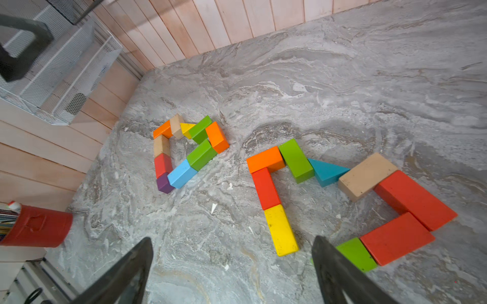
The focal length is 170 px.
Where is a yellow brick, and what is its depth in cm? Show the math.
Pixel: (281, 232)
Edge pixels: (271, 234), (290, 227)
Apparent size = sqrt((290 - 271)^2 + (234 - 227)^2) = 20 px
True size: about 2.9 cm
Depth = focal length * true size / apparent size = 170 * 2.9 / 20 = 24.6 cm
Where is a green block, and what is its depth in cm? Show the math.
Pixel: (295, 157)
Edge pixels: (288, 165), (305, 156)
Apparent size = sqrt((305 - 288)^2 + (165 - 156)^2) = 19 px
True size: about 3.0 cm
Depth = focal length * true size / apparent size = 170 * 3.0 / 19 = 26.8 cm
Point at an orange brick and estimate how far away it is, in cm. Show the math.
Pixel: (269, 159)
Edge pixels: (249, 169), (281, 156)
Apparent size = sqrt((281 - 249)^2 + (169 - 156)^2) = 35 px
True size: about 5.9 cm
Depth = focal length * true size / apparent size = 170 * 5.9 / 35 = 28.7 cm
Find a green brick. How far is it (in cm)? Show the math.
Pixel: (203, 153)
Edge pixels: (190, 165), (211, 146)
Apparent size = sqrt((211 - 190)^2 + (165 - 146)^2) = 28 px
True size: about 5.9 cm
Depth = focal length * true size / apparent size = 170 * 5.9 / 28 = 35.8 cm
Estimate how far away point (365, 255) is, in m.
0.192
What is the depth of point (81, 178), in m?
0.620
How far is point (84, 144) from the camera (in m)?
0.624
